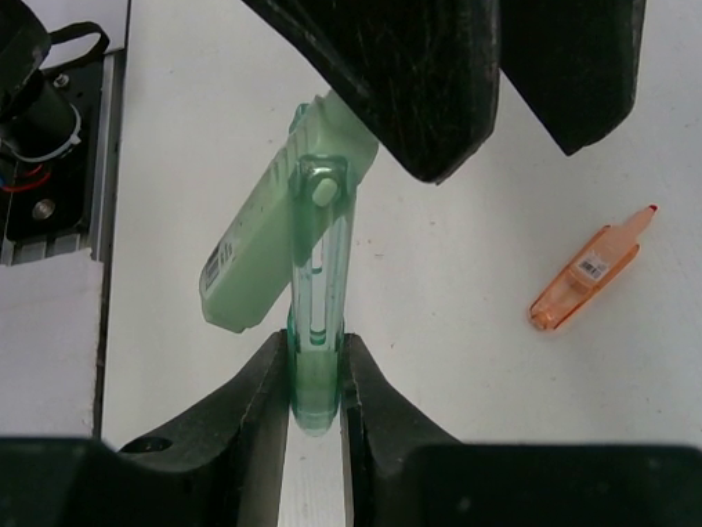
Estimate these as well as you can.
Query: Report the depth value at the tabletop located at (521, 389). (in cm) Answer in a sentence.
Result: The camera is separated from the tabletop located at (521, 389) by 32.4 cm.
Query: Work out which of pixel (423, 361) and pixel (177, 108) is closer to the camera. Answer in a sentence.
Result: Of pixel (423, 361) and pixel (177, 108), the lower depth value goes to pixel (423, 361).
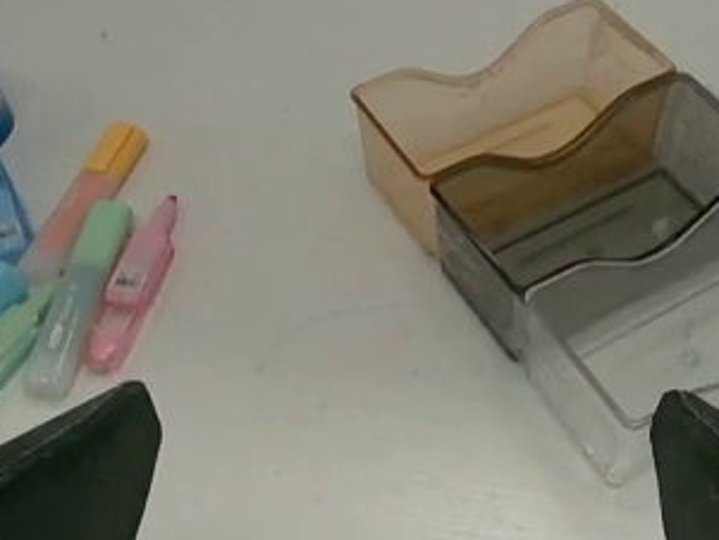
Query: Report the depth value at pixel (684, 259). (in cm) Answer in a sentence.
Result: The camera is separated from pixel (684, 259) by 46.2 cm.
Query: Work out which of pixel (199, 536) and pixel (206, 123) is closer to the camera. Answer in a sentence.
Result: Of pixel (199, 536) and pixel (206, 123), the lower depth value goes to pixel (199, 536).
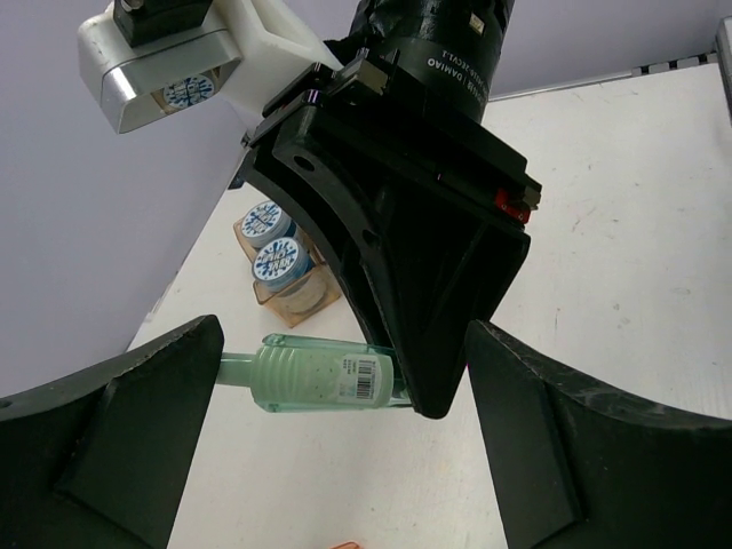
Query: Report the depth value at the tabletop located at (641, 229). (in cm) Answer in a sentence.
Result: The camera is separated from the tabletop located at (641, 229) by 43.3 cm.
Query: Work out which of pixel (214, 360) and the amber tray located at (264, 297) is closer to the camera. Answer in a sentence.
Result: Of pixel (214, 360) and the amber tray located at (264, 297), the lower depth value goes to pixel (214, 360).
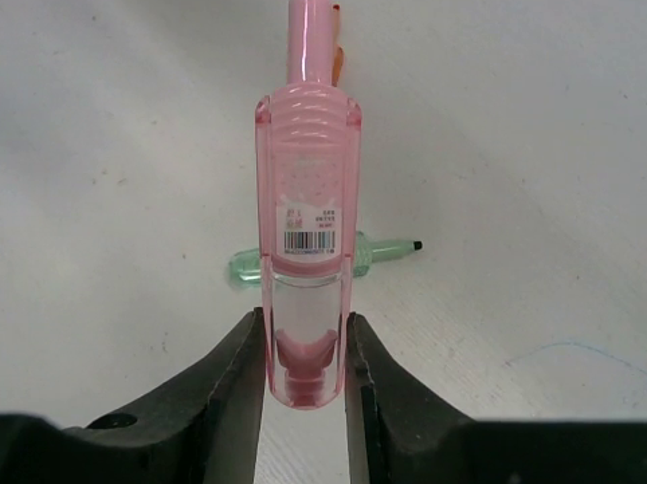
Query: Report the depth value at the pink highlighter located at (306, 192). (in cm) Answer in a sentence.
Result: The camera is separated from the pink highlighter located at (306, 192) by 13.0 cm.
